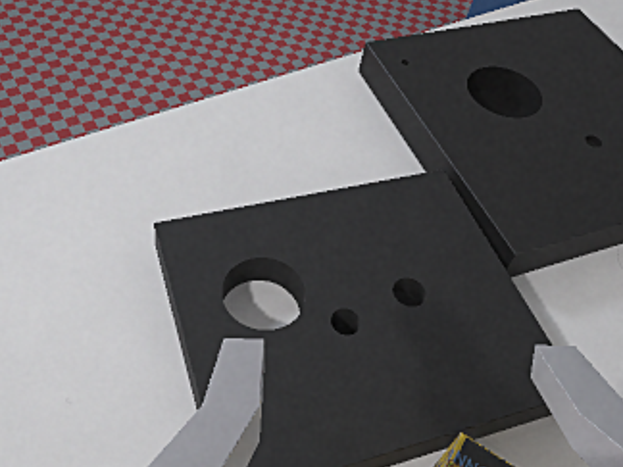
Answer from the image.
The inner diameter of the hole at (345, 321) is 0.5in.
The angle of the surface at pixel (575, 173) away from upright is 90°.
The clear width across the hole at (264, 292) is 1.4in.
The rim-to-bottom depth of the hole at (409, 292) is 0.4in.
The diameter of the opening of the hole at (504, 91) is 1.7in.
